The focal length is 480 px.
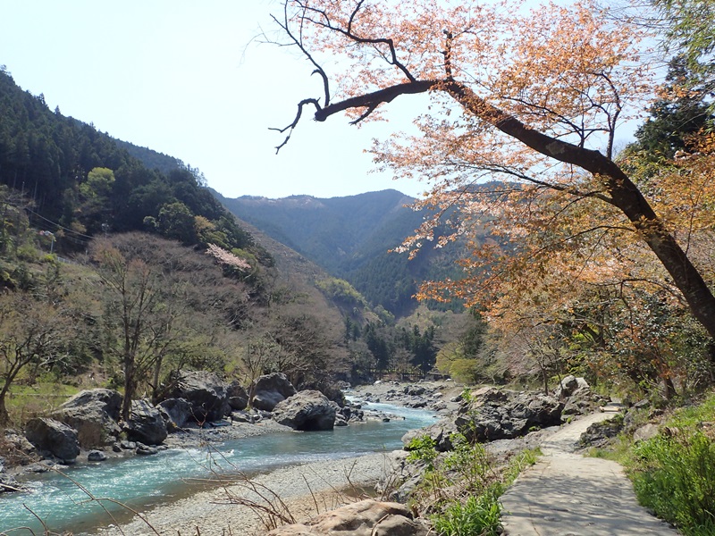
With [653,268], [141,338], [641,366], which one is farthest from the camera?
[141,338]

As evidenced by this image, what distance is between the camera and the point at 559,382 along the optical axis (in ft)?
87.6

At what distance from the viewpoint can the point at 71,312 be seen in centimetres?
2098

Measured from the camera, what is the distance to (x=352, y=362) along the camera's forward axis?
61188mm

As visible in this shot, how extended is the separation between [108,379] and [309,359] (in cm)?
1769

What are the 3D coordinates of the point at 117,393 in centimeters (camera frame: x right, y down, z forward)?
(-956, 500, 1931)

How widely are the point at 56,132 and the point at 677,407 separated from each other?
62.3 meters

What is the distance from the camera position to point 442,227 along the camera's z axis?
782 cm

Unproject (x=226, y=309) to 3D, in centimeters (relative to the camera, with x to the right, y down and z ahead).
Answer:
(-981, 312, 3634)

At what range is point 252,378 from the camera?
3161cm

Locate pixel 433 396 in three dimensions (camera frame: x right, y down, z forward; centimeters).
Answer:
(799, 1357, 5131)

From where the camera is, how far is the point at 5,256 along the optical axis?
33062mm

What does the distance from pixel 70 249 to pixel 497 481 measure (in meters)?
51.5

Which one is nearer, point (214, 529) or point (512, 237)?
point (512, 237)

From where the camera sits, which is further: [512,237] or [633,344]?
[633,344]

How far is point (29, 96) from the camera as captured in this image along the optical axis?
58.3m

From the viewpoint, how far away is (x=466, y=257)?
6203mm

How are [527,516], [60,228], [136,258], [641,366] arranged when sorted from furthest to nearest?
[60,228]
[136,258]
[641,366]
[527,516]

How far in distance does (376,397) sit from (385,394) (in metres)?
4.26

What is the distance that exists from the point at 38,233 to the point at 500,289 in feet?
162

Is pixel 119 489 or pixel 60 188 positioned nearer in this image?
pixel 119 489

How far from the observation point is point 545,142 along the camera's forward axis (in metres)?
5.68

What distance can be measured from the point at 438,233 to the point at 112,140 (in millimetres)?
65551
